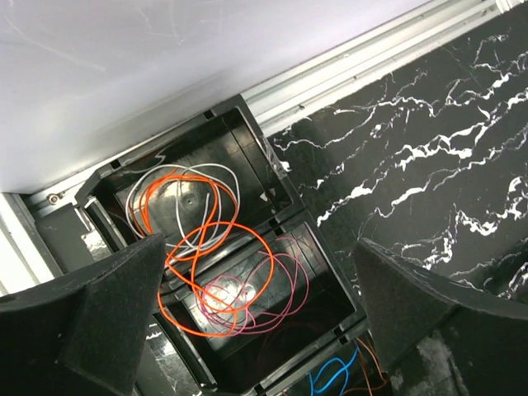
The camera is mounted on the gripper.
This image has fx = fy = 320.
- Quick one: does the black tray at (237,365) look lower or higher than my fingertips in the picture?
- Lower
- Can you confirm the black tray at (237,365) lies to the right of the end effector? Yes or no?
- No
